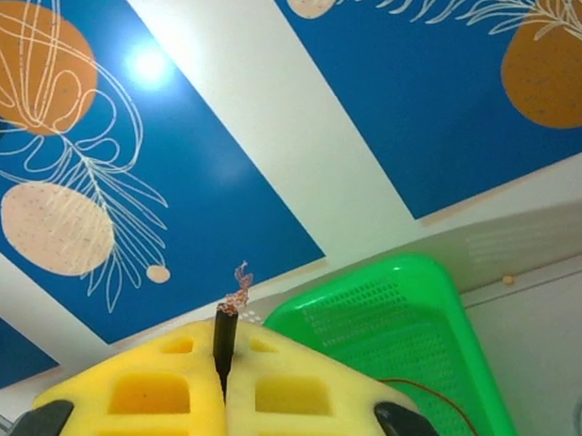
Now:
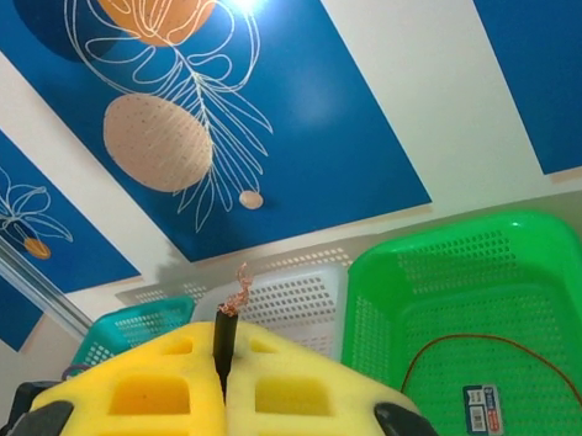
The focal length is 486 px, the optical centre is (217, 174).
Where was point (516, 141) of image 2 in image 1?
[385, 192]
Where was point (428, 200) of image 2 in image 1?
[322, 254]
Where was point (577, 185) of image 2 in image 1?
[444, 226]
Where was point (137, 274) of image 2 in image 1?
[55, 364]
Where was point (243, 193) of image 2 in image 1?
[149, 269]
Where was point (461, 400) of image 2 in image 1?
out of view
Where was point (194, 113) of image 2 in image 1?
[89, 196]
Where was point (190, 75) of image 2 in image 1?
[81, 160]
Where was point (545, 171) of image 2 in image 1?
[415, 217]
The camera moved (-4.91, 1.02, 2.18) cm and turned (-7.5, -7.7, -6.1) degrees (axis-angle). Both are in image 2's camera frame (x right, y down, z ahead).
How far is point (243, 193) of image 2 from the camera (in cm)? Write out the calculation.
Match in image 1: (149, 269)
Lens distortion: small
Corrected for the turn = (149, 269) rotated by (7.5, 7.7, 6.1) degrees = (209, 200)
Parallax in x = 209 - 243 = -34 px
Pixels from centre = 209 - 217 = -8 px
Depth = (focal length · move right - pixels from centre · move ahead) / parallax = (486 · (-4.91) - (-8) · 2.18) / (-34) = (-2386.26 - (-17.44)) / (-34) = -2368.82 / (-34) = 69.7 cm
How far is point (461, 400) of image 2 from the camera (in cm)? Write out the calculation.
Match in image 1: out of view, so can't triangulate
Depth ≈ 53.3 cm
